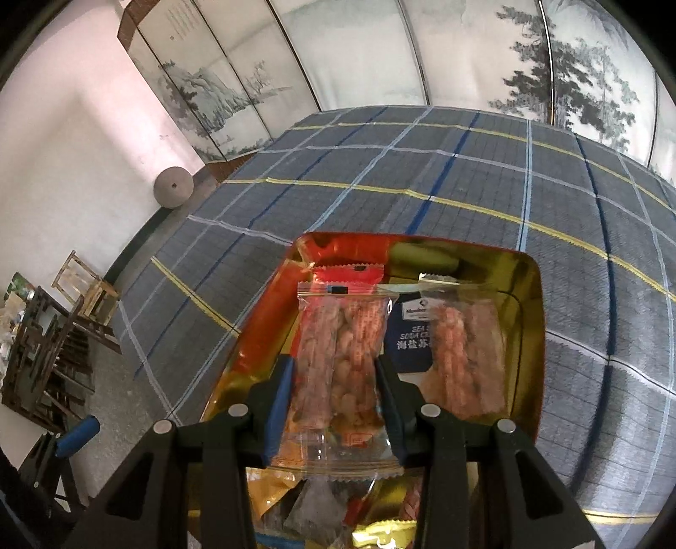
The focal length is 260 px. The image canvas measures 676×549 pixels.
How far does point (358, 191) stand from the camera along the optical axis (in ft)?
0.982

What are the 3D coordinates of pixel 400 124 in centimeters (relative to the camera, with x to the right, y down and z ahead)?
(12.3, -30.4, 39.1)

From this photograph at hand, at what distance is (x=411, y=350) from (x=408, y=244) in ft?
0.238

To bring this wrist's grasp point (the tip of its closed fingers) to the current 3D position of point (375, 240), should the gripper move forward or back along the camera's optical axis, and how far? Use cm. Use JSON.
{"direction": "forward", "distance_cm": 5.6}

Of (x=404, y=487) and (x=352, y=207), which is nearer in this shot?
(x=404, y=487)

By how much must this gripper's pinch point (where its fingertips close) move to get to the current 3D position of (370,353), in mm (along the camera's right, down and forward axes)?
(16, -8, -13)

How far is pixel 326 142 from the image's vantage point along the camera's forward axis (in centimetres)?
42.8

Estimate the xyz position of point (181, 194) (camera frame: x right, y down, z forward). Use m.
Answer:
(-1.655, -1.070, 2.354)

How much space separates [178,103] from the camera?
126.4 centimetres

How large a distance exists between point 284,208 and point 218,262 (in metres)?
0.112

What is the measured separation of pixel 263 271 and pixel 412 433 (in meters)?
0.231

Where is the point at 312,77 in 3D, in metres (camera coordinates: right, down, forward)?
(-0.088, -0.947, 0.857)

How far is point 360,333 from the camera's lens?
12.3 centimetres

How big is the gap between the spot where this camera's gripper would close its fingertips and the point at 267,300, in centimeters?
7.5

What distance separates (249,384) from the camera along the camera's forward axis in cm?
17.3

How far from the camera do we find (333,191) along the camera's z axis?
0.316 m

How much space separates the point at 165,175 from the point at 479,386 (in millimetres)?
3075

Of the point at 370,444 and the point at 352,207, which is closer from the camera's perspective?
the point at 370,444

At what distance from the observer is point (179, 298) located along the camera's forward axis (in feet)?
0.983

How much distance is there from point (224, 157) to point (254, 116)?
556 millimetres

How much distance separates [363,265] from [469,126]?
354 millimetres

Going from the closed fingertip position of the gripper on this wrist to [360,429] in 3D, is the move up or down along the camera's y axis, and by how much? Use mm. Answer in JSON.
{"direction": "down", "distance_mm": 22}

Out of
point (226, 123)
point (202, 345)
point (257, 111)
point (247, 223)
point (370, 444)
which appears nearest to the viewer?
point (370, 444)

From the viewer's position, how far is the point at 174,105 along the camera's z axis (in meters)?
1.300

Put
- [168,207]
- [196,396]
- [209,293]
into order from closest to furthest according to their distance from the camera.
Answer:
[196,396]
[209,293]
[168,207]

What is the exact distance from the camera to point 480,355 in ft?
0.401

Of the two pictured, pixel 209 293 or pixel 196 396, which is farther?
pixel 209 293
